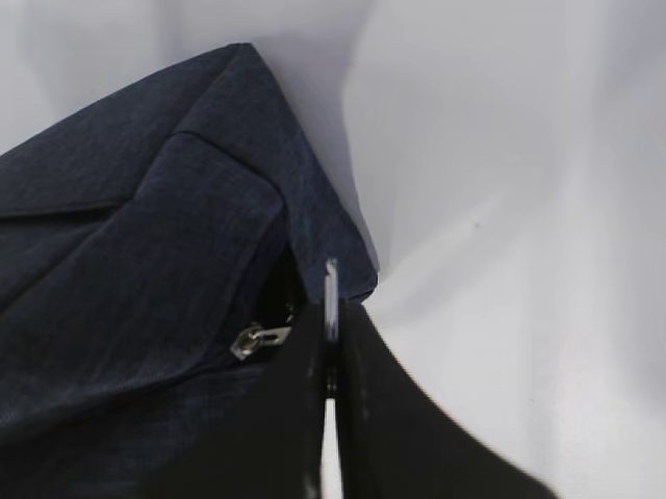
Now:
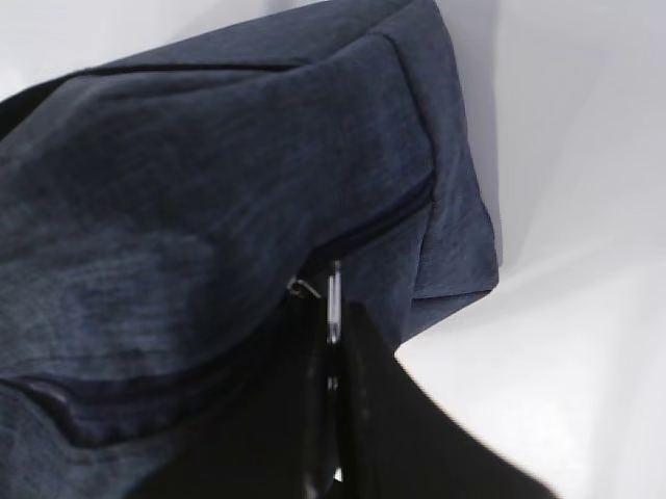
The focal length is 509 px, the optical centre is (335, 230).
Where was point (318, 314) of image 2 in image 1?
on the gripper
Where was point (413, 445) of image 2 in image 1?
on the gripper
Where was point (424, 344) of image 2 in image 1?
hidden
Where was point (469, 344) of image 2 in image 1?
hidden
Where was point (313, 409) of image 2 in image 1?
on the gripper
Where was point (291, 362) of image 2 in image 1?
on the gripper
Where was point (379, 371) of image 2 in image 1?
on the gripper
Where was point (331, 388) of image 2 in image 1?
on the gripper
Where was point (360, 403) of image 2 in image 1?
on the gripper
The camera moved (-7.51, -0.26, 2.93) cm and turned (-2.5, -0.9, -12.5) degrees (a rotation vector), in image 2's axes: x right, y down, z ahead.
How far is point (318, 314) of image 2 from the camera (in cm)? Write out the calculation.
In image 1: it moves with the camera, so can't triangulate
Depth by eye ~ 10.9 cm
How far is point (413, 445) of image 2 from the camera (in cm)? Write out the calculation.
In image 1: it moves with the camera, so can't triangulate
Depth by eye ~ 6.7 cm
